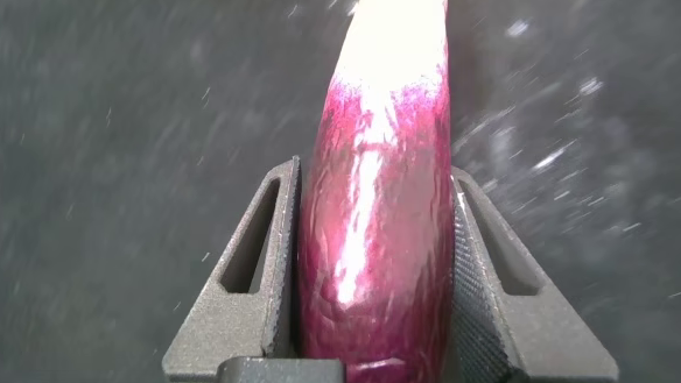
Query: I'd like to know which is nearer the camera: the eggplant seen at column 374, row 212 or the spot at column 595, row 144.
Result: The eggplant seen at column 374, row 212
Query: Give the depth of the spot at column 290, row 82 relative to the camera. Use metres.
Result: Approx. 0.158m
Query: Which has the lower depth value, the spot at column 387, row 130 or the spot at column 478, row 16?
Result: The spot at column 387, row 130
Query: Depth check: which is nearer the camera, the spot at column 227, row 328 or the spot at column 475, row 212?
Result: The spot at column 227, row 328
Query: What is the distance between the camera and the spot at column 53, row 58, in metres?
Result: Approx. 0.165m
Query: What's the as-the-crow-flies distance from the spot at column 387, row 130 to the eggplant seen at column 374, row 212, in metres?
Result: Approx. 0.023m
